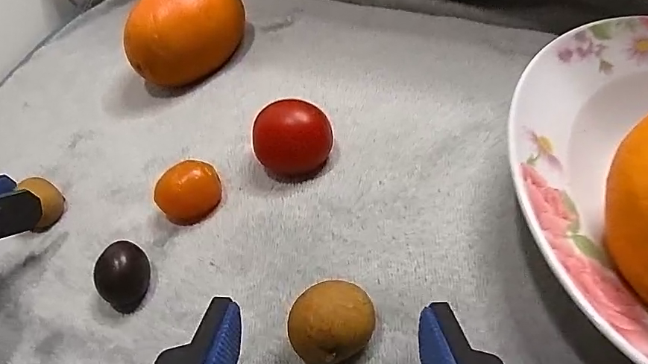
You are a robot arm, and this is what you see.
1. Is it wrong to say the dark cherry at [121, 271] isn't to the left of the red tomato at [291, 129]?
yes
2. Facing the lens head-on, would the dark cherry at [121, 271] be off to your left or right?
right
